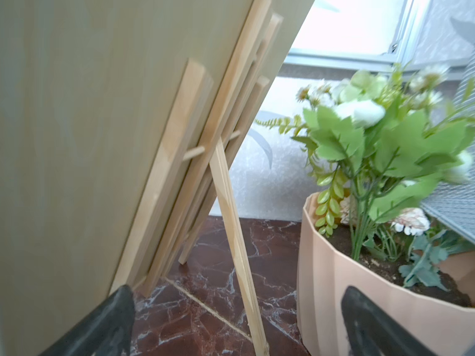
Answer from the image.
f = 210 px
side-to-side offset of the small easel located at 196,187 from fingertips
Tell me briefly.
4.1 centimetres left, roughly.
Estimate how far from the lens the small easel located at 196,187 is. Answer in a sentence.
I'd say 20.8 centimetres.
